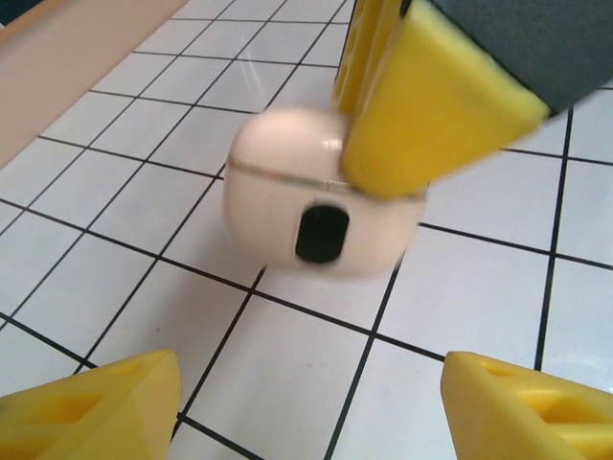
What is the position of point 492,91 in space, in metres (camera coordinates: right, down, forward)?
(0.034, -0.026, 0.068)

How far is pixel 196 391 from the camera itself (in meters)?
0.262

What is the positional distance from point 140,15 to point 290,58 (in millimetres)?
289

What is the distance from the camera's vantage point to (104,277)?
0.338 meters

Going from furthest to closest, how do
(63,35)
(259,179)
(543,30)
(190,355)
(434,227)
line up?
1. (63,35)
2. (434,227)
3. (190,355)
4. (259,179)
5. (543,30)

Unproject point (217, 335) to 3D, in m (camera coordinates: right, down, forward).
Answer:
(-0.065, 0.078, 0.284)

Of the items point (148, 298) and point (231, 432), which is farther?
point (148, 298)

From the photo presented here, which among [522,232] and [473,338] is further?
[522,232]

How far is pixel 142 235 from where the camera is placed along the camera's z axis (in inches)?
14.14

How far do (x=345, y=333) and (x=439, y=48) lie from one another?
0.738ft

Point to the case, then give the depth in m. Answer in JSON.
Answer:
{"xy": [306, 205], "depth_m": 0.093}

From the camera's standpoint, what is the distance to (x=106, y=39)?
1.821 feet

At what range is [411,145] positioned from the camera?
0.079m

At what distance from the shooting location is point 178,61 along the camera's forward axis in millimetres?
545

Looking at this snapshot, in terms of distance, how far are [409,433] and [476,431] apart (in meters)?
0.173

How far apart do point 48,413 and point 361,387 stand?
8.13 inches

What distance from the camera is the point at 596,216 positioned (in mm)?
279

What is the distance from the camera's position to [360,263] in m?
0.100
